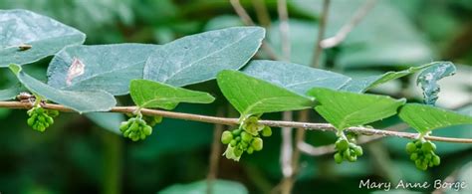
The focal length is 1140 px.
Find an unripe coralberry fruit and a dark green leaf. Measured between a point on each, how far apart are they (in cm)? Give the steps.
Unripe coralberry fruit: at (135, 128), depth ≈ 35.0 cm
Dark green leaf: at (203, 56), depth ≈ 34.9 cm
Difference across the image ≈ 3.1 cm
Depth difference = 35.0 − 34.9 = 0.1 cm
Total distance = √(difference across the image² + depth difference²) = √(3.1² + 0.1²) = 3.1 cm
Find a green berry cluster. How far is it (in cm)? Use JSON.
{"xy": [245, 138], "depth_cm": 34.5}
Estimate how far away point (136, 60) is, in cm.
35.8
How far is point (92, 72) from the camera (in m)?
0.356
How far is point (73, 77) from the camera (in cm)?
35.5
